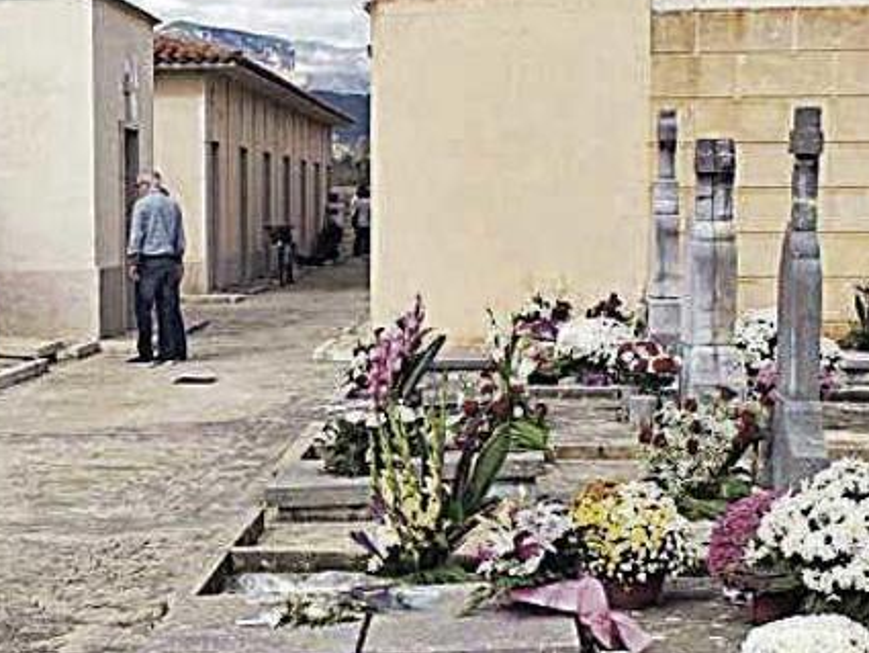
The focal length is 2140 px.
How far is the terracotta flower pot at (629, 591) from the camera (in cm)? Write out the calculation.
Edges: (602, 586), (665, 582)
Actual span ≈ 21.3 cm
Span in the image = √((665 − 602)² + (586 − 582)²) = 63 px
Depth = focal length × actual span ÷ span in the image = 2140 × 21.3 ÷ 63 = 723.5 cm
